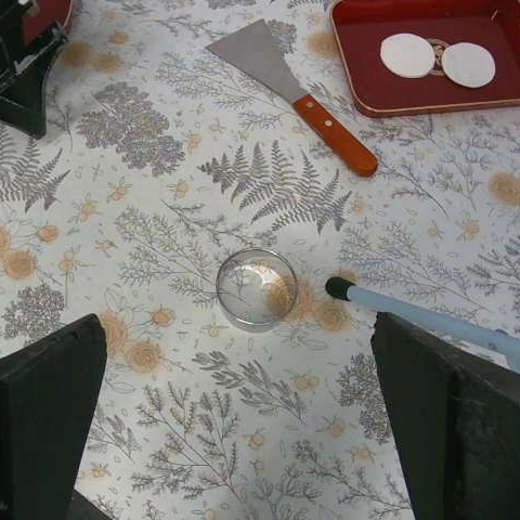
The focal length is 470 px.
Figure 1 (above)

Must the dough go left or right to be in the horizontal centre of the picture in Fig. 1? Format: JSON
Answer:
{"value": "left"}
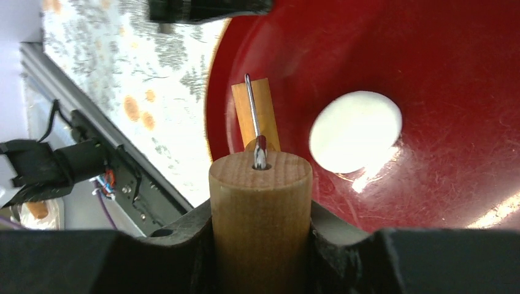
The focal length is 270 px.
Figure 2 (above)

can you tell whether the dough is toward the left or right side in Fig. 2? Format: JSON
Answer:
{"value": "right"}
